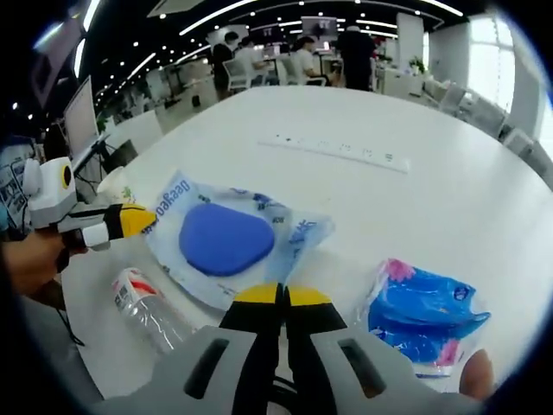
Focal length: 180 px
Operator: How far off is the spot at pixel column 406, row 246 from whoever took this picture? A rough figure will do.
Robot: 17 cm
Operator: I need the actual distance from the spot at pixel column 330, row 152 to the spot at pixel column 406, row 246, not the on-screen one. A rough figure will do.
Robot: 20 cm
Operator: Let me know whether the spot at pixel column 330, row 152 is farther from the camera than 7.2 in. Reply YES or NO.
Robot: YES
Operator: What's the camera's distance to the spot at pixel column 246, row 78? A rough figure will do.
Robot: 228 cm
